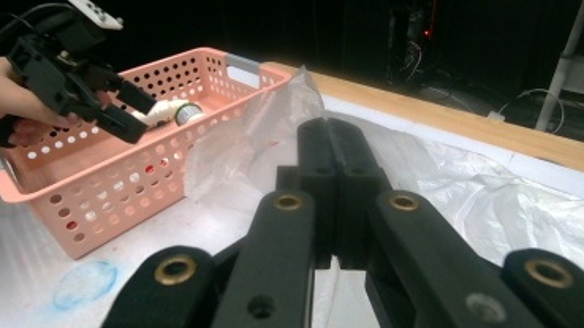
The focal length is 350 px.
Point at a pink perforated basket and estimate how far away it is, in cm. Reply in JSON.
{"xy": [95, 181], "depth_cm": 28.7}
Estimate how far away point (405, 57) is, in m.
1.933
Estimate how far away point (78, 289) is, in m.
0.279
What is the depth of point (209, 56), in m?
0.520
